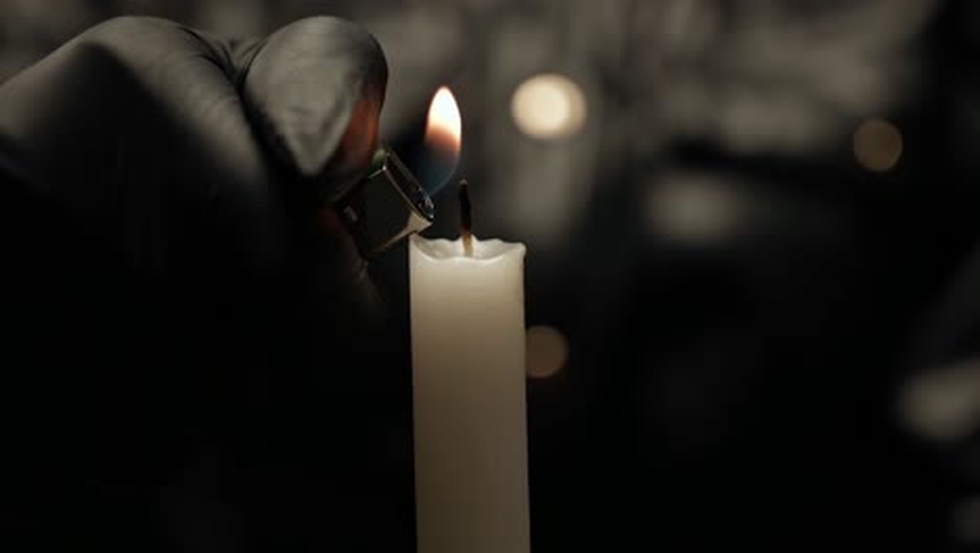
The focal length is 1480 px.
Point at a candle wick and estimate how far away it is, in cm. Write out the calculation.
Position in the image: (465, 218)
Edge pixels: (463, 179), (468, 256)
Apparent size = √((468 - 463)² + (256 - 179)²) = 77 px
True size ≈ 1.4 cm
Depth = focal length × true size / apparent size = 1480 × 1.4 / 77 = 26.9 cm
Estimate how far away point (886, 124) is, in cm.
36.6
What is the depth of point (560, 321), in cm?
37.4
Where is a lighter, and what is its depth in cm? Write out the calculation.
Position in the image: (384, 206)
Edge pixels: (363, 256), (401, 160)
Apparent size = √((401 - 363)² + (256 - 160)²) = 103 px
True size ≈ 2.0 cm
Depth = focal length × true size / apparent size = 1480 × 2.0 / 103 = 28.7 cm
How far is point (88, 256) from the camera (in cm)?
29.8
